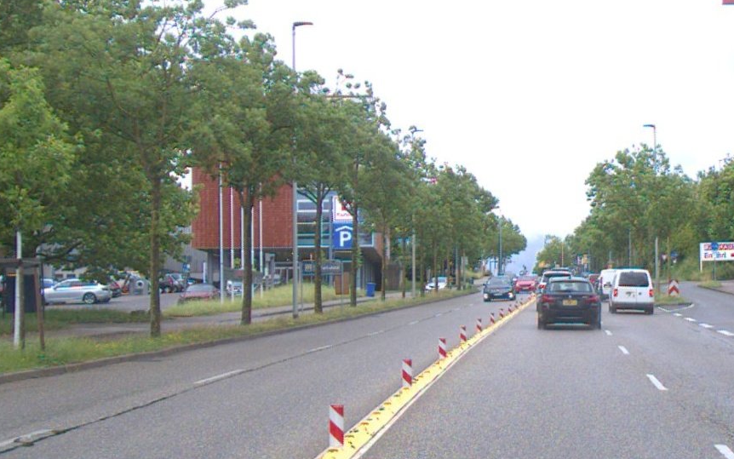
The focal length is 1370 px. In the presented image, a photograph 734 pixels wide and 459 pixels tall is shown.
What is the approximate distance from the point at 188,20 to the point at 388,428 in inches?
833

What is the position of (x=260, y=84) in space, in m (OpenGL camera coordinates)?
(-3.01, 3.99, -40.70)

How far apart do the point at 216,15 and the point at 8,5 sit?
33.5ft

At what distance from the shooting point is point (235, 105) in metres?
34.2

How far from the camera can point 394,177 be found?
63770mm

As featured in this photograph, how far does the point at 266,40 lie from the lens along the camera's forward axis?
43546 mm

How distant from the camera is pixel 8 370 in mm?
23184

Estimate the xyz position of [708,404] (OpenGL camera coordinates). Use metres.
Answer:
(4.15, -2.03, -16.44)

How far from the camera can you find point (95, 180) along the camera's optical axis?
44.6 m

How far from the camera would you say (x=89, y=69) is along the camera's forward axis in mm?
32001

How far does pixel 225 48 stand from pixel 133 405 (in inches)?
747

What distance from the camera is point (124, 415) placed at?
53.7 ft

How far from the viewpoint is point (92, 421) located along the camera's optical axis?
15791 millimetres

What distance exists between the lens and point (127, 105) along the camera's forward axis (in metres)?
32.1

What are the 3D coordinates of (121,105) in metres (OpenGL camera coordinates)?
(-5.50, 2.67, -32.25)
